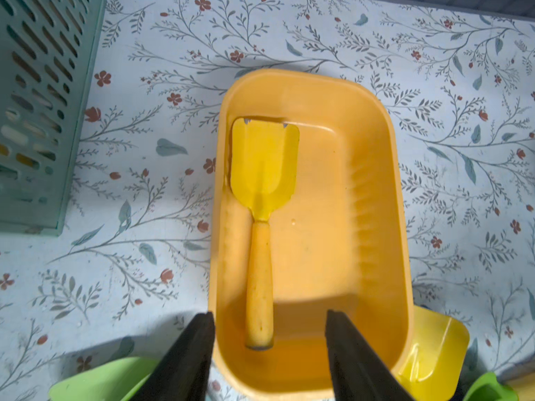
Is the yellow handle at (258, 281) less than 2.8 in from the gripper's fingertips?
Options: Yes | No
No
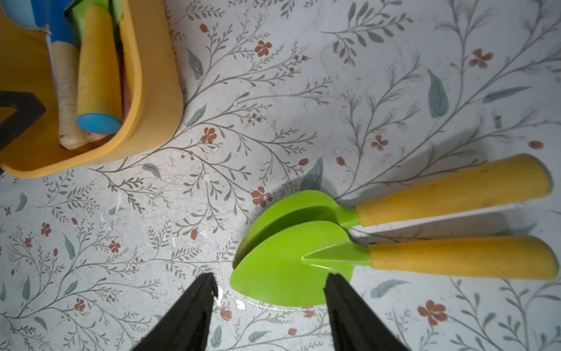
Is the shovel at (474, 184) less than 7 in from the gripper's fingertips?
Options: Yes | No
Yes
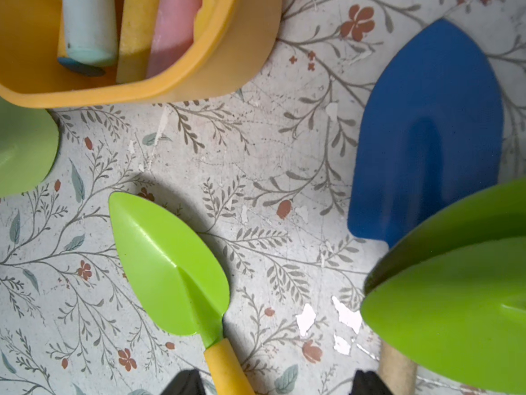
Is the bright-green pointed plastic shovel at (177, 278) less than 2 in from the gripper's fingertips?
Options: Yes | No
No
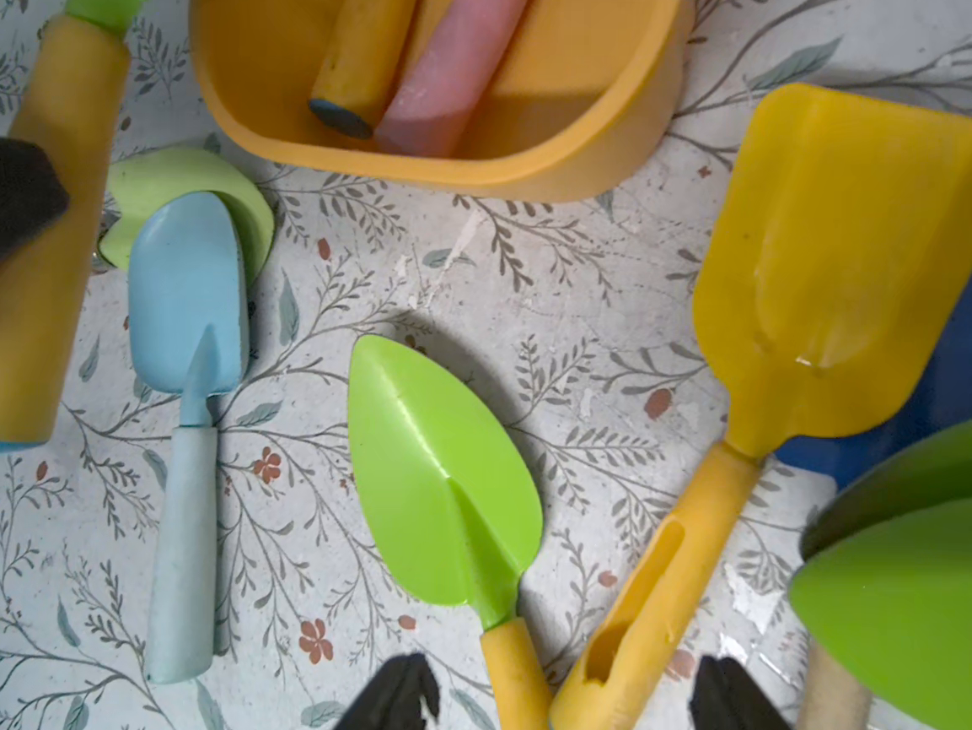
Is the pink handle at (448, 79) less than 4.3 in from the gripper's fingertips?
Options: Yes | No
No
